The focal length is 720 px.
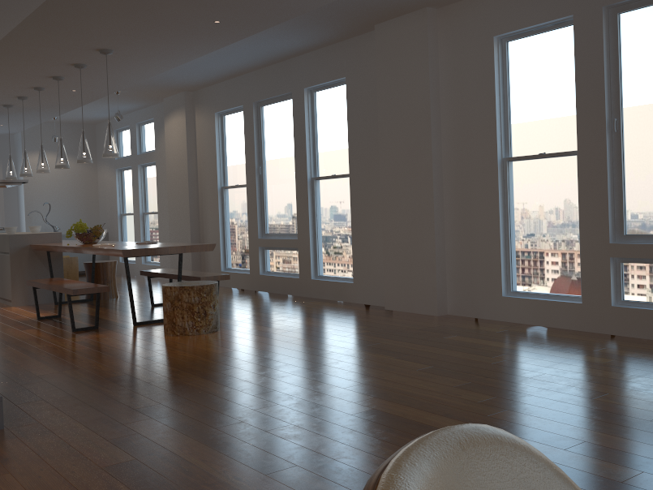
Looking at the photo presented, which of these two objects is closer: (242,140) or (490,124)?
(490,124)

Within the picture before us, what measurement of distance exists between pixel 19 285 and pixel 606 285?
638 cm

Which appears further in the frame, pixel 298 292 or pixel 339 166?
pixel 298 292

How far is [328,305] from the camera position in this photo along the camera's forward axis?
24.1ft

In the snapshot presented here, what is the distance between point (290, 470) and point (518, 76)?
163 inches

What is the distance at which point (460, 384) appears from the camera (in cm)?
391

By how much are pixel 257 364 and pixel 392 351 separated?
3.01ft

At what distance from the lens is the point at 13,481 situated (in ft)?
8.88

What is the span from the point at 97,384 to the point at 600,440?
9.07 feet

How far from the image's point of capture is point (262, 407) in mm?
3594

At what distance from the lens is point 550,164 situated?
18.3 feet

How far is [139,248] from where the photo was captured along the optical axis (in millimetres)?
6120

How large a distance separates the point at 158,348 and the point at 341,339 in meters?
1.35

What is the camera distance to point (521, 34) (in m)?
5.72

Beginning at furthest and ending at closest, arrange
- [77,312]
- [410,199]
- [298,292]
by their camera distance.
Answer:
[298,292] → [77,312] → [410,199]

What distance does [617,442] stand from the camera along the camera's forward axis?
2.88 metres

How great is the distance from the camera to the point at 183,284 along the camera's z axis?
5973 mm

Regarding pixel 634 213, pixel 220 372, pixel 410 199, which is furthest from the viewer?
pixel 410 199

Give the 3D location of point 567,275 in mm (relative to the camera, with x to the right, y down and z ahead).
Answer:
(1841, 232, 5508)

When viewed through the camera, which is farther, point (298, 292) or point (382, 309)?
point (298, 292)

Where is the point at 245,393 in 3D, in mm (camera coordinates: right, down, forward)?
(-437, 797, 3899)

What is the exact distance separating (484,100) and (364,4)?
1307 mm

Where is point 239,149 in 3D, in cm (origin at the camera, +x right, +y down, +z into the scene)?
(-113, -124, 935)
